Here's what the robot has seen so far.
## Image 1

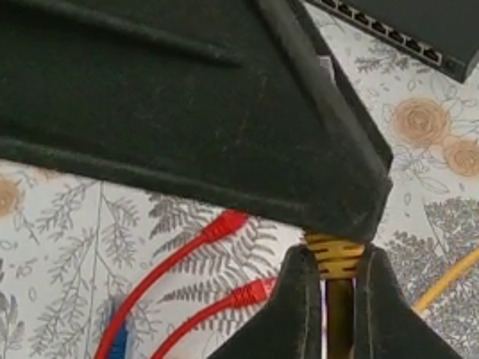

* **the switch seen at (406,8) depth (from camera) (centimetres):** 48.6
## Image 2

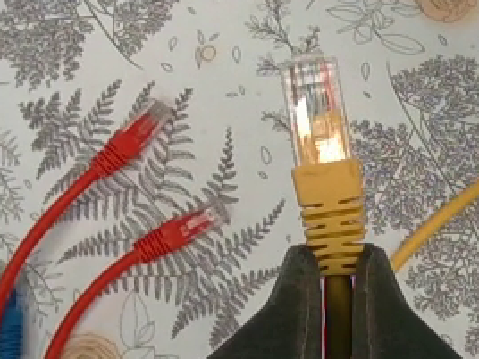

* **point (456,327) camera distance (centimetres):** 28.1
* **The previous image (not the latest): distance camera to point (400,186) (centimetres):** 45.1
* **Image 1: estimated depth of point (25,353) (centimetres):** 43.4
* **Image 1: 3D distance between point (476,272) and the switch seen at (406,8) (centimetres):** 19.4
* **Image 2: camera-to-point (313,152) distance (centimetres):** 13.5
